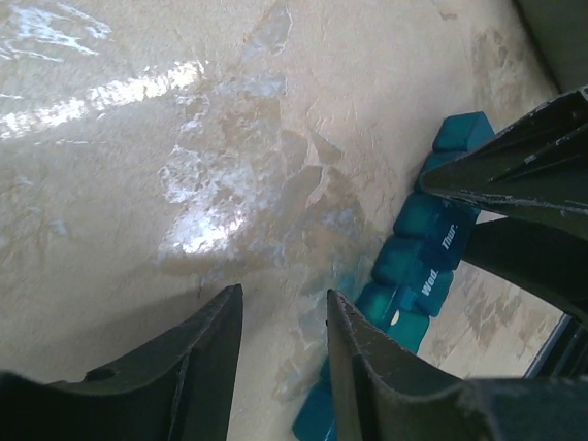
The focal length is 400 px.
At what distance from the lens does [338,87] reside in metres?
0.188

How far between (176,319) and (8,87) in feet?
0.290

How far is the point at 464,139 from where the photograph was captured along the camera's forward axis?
215 millimetres

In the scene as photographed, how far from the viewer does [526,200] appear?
6.44 inches

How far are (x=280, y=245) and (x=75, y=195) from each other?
80mm

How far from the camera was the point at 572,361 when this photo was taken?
1.348 feet

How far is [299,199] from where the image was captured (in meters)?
0.178

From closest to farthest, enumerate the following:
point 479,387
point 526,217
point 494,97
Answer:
point 479,387, point 526,217, point 494,97

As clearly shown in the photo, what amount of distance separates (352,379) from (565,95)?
173 mm

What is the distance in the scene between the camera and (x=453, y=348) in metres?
0.272

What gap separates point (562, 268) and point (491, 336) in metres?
0.123

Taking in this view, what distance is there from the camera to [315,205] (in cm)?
18.4

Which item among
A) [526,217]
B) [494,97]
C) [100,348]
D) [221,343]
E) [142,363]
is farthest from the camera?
[494,97]

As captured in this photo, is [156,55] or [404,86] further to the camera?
[404,86]

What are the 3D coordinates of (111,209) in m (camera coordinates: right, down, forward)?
(-0.059, -0.003, 0.131)

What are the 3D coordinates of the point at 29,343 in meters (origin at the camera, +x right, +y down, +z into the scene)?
(-0.079, 0.037, 0.120)

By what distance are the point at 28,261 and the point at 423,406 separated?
120 mm

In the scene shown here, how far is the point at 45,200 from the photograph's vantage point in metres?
0.120

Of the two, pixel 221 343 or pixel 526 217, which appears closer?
pixel 221 343

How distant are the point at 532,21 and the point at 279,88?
227mm

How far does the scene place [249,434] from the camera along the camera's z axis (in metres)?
0.171

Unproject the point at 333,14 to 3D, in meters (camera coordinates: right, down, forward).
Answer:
(0.018, -0.093, 0.182)

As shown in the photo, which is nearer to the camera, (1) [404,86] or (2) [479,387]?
(2) [479,387]
